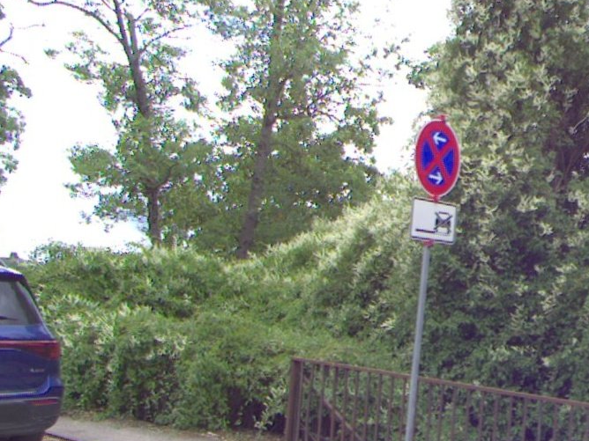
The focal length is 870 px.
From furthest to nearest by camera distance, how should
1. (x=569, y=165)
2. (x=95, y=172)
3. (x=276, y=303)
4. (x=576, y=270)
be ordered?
(x=95, y=172)
(x=276, y=303)
(x=569, y=165)
(x=576, y=270)

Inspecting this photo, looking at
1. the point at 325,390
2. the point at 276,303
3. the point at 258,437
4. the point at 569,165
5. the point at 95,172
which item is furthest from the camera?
the point at 95,172

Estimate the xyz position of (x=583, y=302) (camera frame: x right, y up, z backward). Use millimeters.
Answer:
(3044, -797, -8932)

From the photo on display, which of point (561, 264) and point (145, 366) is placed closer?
point (561, 264)

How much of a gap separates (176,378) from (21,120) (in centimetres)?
2202

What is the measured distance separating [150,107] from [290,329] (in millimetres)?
8958

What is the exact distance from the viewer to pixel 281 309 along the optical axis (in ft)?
40.7

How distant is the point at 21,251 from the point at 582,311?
716cm

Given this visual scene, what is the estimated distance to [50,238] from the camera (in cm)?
1213

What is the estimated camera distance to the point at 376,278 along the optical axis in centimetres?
1179

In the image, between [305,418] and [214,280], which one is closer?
[305,418]

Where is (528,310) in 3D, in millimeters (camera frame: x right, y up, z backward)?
(2580, -930, -9503)

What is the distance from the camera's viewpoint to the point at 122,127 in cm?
1922

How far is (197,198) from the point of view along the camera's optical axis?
22472 millimetres

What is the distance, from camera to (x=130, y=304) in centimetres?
1207

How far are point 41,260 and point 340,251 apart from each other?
373 cm

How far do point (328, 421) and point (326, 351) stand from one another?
116cm

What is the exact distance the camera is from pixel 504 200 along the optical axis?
382 inches

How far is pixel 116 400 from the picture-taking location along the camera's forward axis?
998 cm

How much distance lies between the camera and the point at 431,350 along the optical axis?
976cm

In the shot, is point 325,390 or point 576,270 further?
point 576,270

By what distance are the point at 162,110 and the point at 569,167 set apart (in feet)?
34.3

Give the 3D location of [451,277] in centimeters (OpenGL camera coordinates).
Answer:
(175, -59, -984)
